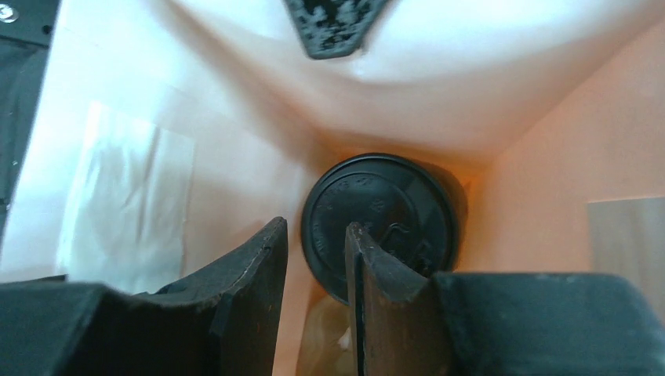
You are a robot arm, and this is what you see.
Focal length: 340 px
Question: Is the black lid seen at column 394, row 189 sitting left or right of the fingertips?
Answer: Right, no doubt.

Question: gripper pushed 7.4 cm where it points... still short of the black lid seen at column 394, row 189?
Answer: no

